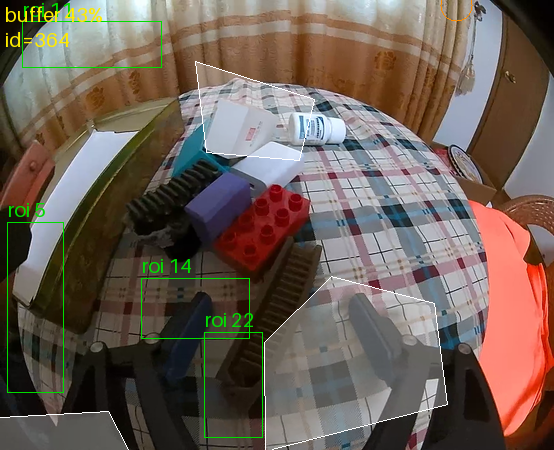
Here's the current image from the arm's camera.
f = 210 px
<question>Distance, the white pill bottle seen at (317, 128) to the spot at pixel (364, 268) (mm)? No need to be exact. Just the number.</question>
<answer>142</answer>
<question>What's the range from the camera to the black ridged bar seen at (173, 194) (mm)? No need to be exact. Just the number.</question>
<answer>117</answer>
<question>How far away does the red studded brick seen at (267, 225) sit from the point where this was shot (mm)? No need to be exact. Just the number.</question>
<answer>125</answer>
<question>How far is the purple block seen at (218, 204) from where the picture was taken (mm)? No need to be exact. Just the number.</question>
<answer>114</answer>
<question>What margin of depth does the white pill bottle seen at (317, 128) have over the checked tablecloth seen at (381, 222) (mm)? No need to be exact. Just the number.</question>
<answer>40</answer>
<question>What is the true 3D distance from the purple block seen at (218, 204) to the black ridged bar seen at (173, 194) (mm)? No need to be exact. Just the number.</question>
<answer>32</answer>
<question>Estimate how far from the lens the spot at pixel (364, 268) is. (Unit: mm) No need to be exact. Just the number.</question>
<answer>128</answer>
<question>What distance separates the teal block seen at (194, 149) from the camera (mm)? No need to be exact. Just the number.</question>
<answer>145</answer>
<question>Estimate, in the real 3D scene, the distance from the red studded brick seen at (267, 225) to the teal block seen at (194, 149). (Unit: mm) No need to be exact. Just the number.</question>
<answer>87</answer>
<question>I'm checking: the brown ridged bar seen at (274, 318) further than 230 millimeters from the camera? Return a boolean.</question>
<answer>False</answer>
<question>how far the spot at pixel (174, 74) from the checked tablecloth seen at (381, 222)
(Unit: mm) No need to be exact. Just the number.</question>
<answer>627</answer>
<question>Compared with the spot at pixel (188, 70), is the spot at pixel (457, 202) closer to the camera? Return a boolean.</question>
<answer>True</answer>
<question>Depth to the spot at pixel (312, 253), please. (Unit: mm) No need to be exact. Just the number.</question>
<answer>125</answer>
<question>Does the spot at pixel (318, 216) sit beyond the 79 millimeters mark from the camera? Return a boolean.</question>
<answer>True</answer>
